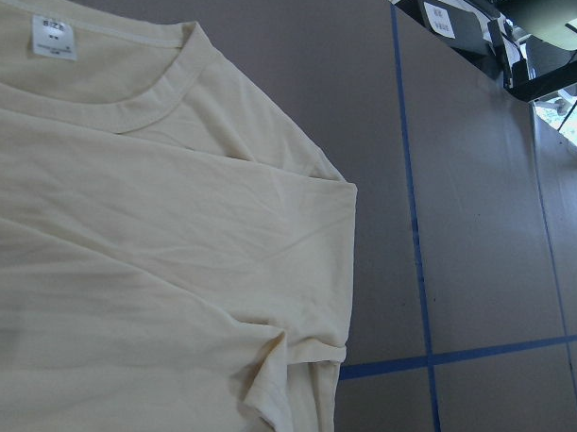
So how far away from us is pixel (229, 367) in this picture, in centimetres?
26.1 cm.
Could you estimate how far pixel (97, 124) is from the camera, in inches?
9.6 in.
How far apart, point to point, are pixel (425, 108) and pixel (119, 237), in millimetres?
400 mm.
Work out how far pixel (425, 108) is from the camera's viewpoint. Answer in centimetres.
51.5 cm.
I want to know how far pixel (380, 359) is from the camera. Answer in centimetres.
36.6 cm.
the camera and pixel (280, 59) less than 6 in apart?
No.
